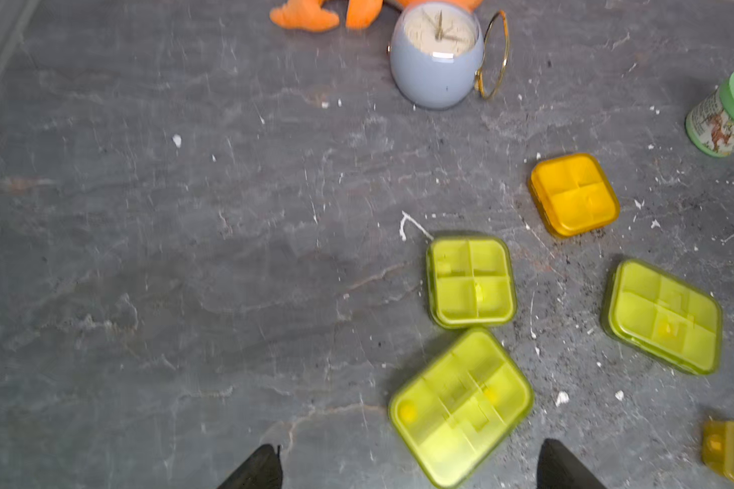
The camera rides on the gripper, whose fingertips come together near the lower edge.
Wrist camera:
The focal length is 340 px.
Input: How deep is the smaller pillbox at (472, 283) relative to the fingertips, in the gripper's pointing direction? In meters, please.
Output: 0.169
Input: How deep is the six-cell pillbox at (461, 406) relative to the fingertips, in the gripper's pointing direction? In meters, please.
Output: 0.106
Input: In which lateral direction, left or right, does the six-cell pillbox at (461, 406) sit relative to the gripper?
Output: right
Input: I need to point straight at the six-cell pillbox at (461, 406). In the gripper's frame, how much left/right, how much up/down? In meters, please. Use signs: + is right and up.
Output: [0.036, -0.092]
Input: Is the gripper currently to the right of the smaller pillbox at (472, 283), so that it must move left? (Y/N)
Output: N
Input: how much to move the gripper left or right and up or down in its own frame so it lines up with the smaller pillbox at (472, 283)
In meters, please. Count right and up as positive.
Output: [0.049, -0.035]
